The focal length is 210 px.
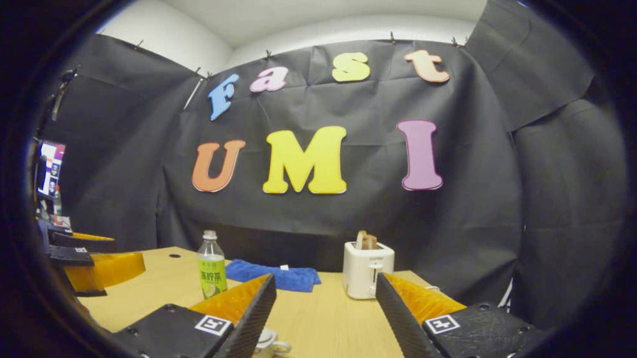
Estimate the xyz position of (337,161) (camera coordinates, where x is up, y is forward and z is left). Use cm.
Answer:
(8.1, 78.4, -7.3)

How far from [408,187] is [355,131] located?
33.6 cm

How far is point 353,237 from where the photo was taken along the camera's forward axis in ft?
2.280

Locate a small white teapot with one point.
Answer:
(269, 345)

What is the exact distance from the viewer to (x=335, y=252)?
708 mm

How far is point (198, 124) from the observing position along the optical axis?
1.085 meters

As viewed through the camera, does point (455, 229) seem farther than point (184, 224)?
No

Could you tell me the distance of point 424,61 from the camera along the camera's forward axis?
31.28 inches

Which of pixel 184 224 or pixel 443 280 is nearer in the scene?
pixel 443 280

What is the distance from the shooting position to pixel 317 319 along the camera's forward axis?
1.117 ft

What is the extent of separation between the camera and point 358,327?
297 millimetres

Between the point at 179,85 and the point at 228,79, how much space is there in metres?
0.437

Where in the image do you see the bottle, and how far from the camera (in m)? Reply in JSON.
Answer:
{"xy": [212, 271], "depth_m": 0.316}

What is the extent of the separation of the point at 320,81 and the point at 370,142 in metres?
0.514

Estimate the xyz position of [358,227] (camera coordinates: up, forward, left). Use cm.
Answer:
(-19.9, 69.9, -14.5)

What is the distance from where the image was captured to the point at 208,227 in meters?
0.831

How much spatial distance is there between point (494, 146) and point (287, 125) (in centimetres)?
91.7

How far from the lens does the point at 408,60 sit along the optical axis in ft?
2.774

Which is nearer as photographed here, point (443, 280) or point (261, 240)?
point (443, 280)
